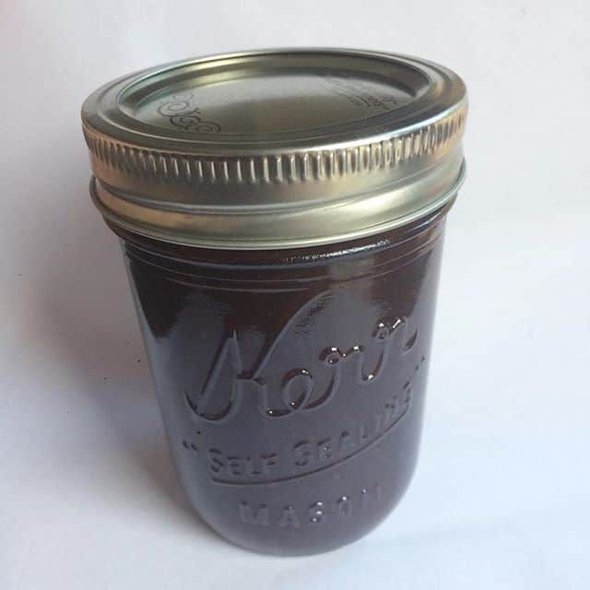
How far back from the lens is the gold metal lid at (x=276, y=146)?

Around 0.195 meters

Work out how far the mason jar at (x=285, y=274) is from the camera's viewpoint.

Around 0.208 meters

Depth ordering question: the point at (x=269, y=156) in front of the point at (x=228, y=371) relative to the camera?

Yes

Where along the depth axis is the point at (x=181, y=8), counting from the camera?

Around 0.289 meters

